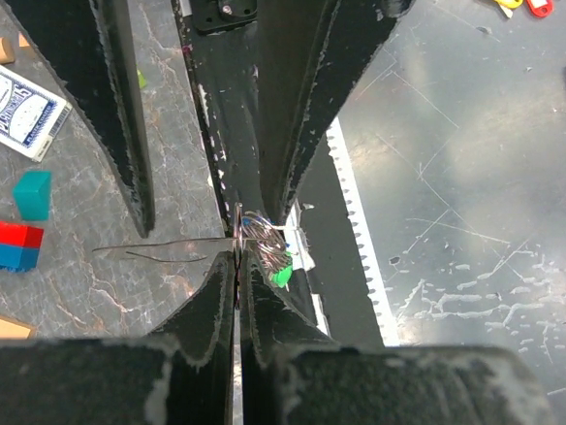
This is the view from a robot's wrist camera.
Q1. Taking depth into account, what's the distance between point 38,114 and point 52,82? A rough figure will do. Use a full sentence.
A1. The vector from point 38,114 to point 52,82 has a length of 4cm.

Q2. Would point 77,283 be more than 90cm from the camera in this shot? (yes/no)
A2. no

Q3. Say how far point 528,175 is from point 457,124. A rough figure will do. Use a full sentence.
A3. The distance from point 528,175 to point 457,124 is 8cm.

Q4. Judge whether point 457,124 lies more than 33cm away from the camera. (yes/no)
A4. yes

Q5. Is point 317,385 in front of point 528,175, as seen from the camera? (yes/no)
A5. yes

Q6. Can you tell how far point 52,82 is from the camera? A rough figure will do. Use a full sentence.
A6. The depth of point 52,82 is 40cm.

Q7. From this vantage point, how far off is point 18,320? A rough figure will do. Use a full sentence.
A7. Point 18,320 lies at roughly 37cm from the camera.

Q8. What distance separates point 38,114 from the camera? A rough figure will do. Use a full sentence.
A8. Along the camera's viewing axis, point 38,114 is 38cm out.

